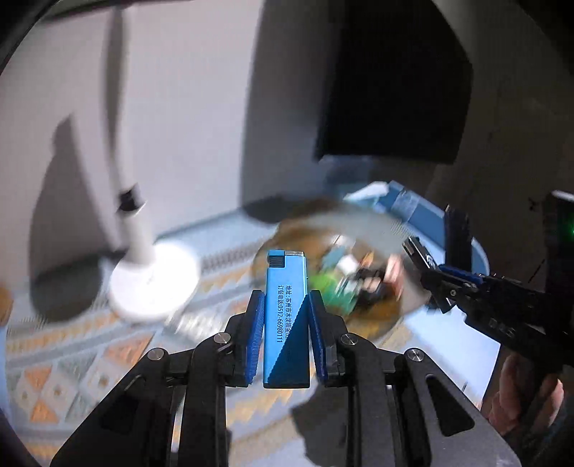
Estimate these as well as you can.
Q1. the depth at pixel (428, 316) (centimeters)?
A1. roughly 31.6cm

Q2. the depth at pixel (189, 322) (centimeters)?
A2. roughly 25.6cm

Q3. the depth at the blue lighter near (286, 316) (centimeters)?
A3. roughly 11.1cm

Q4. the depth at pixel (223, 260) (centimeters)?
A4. roughly 36.8cm

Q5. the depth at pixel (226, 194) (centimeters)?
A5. roughly 41.5cm

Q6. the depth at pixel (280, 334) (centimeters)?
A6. roughly 10.4cm

